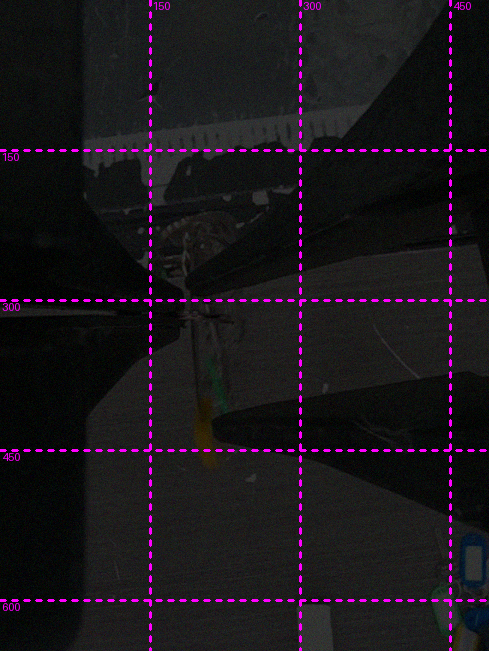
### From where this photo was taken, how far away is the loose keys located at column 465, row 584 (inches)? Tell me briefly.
About 18.6 inches from the camera.

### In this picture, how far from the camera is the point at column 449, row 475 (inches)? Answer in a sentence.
The point at column 449, row 475 sits about 3.5 inches away.

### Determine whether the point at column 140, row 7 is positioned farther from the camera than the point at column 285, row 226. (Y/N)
Y

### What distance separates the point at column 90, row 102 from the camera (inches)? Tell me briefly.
About 19.2 inches from the camera.

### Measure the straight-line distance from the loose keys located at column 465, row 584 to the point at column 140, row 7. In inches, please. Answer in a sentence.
It comes to 23.9 inches.

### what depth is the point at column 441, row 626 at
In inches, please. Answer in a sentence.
The depth is 18.6 inches.

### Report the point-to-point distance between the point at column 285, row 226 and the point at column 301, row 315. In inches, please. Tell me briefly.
About 14.7 inches apart.

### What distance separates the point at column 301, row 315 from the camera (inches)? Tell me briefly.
Roughly 19.0 inches.

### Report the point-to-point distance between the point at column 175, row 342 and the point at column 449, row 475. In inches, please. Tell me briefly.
Straight line: 16.1 inches.

